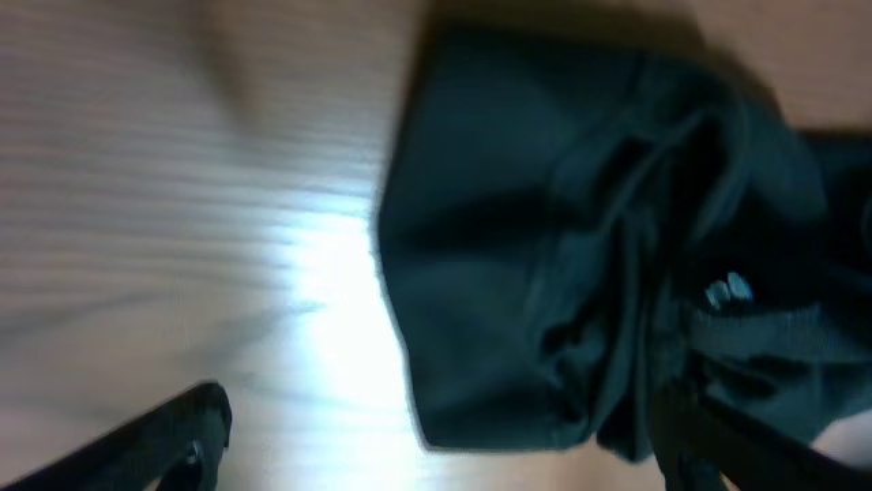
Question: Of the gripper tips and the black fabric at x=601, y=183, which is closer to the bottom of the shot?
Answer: The gripper tips.

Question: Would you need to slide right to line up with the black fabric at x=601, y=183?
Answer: yes

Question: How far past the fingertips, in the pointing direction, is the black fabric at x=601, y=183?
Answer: About 0.098 meters.

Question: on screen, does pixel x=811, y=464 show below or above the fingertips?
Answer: Below.

